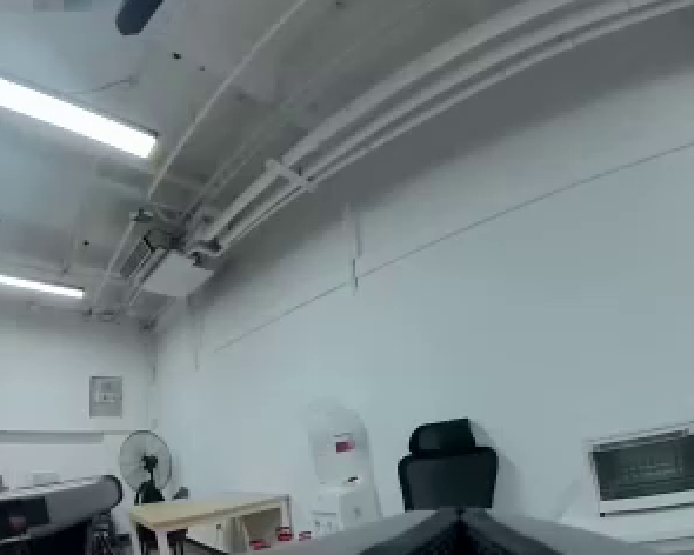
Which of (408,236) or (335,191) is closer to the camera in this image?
(408,236)

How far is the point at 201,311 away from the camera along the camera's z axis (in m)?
4.255

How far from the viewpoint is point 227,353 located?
3.512 meters

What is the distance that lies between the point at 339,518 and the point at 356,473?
0.282 metres

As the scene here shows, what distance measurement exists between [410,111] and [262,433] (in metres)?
2.555

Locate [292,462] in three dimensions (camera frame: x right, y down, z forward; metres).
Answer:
(-0.455, 1.314, 2.442)

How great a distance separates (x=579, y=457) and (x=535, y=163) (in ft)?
4.867

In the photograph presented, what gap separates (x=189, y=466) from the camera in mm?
3805

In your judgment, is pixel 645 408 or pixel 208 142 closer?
pixel 645 408

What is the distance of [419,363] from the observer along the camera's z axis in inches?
72.58

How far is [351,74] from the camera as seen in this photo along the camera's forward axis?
262.7cm

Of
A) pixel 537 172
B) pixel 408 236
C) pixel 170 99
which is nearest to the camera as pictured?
pixel 537 172

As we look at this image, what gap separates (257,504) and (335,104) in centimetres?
304.1

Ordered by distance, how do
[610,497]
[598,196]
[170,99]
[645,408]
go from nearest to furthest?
[610,497] → [645,408] → [598,196] → [170,99]

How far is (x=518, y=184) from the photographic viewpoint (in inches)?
66.75

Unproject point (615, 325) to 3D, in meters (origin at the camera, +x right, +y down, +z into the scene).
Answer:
(1.086, 0.171, 1.161)

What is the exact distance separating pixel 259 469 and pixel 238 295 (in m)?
1.634

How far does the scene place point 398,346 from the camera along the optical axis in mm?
1977

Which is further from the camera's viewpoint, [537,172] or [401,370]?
[401,370]

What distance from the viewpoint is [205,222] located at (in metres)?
3.139

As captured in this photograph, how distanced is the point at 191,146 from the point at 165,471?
3.693 metres

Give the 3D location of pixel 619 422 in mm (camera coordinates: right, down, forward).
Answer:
(1062, 566, 1039)

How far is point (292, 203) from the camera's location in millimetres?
3280
